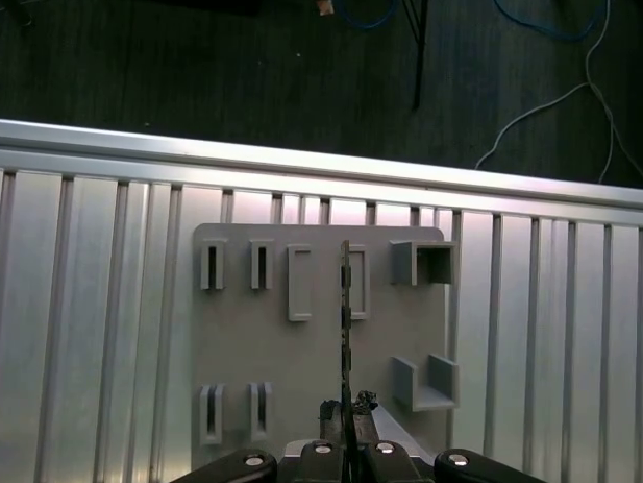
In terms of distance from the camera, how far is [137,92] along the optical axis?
3.542 ft

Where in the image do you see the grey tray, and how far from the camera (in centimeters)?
(300, 355), 32.6 centimeters

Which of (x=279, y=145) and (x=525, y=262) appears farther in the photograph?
(x=279, y=145)

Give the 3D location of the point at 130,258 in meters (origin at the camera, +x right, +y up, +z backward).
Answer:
(-0.145, -0.013, -0.312)

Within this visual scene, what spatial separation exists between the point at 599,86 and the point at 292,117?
1061mm

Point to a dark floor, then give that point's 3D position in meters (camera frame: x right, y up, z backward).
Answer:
(196, 63), at (-0.338, 0.481, -1.110)

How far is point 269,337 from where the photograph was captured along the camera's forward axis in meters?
0.322

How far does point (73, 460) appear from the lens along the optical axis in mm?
296

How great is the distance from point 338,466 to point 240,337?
0.228 meters

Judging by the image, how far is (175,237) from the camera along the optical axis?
31.9 cm

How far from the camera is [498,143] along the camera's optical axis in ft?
4.225

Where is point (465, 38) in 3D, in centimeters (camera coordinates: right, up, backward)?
(44.9, 63.4, -128.7)

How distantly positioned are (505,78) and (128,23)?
112.1 centimetres

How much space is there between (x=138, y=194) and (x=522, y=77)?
1370mm

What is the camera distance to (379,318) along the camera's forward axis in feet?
1.113

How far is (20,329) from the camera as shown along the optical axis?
294mm

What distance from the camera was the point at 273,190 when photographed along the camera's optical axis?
0.335 metres

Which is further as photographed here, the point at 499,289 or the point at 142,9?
the point at 142,9
